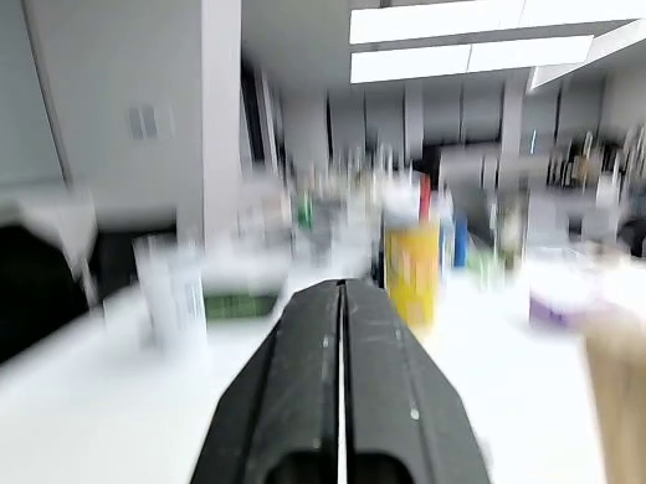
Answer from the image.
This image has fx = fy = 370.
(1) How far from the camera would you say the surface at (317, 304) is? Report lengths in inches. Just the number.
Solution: 3.2
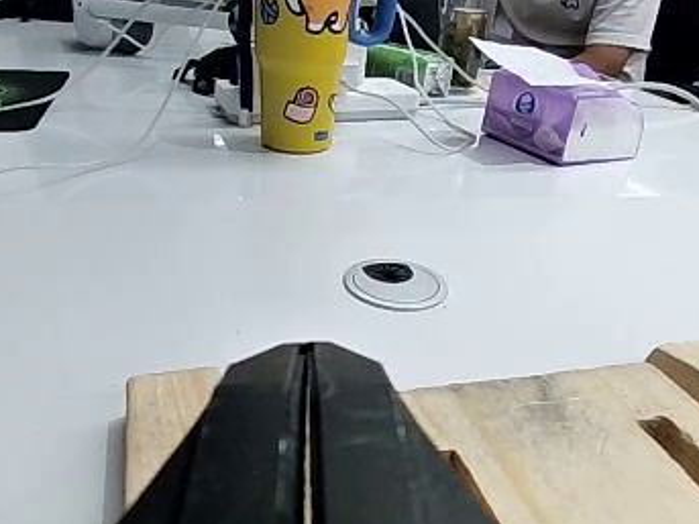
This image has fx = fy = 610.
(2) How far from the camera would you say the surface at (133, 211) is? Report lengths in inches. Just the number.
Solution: 16.6
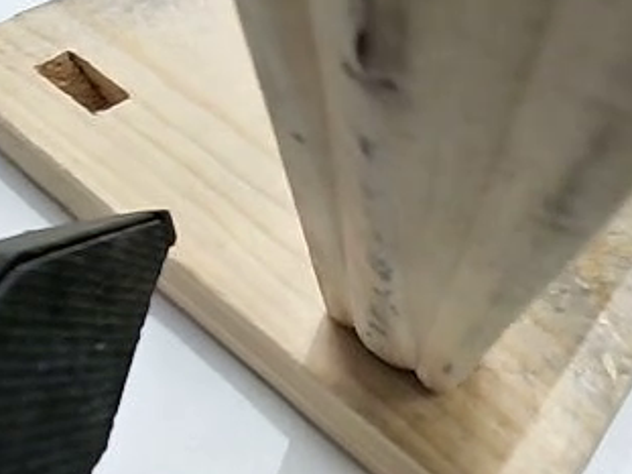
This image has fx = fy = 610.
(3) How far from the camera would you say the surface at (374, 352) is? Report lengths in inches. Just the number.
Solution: 5.4
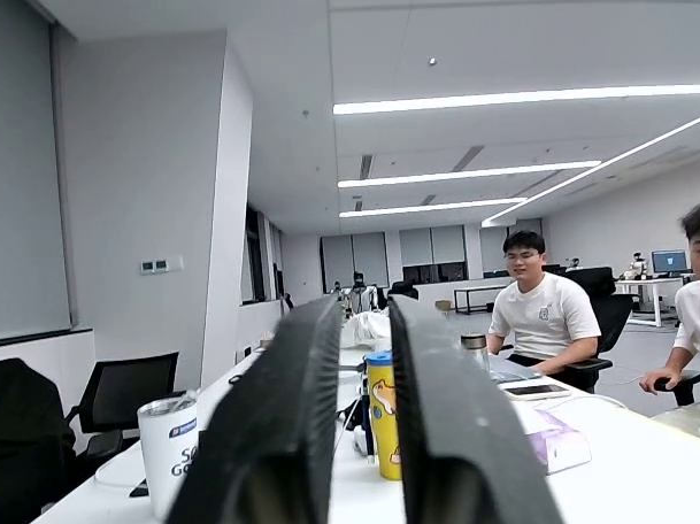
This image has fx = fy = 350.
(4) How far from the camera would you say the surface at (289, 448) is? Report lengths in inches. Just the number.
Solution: 2.1
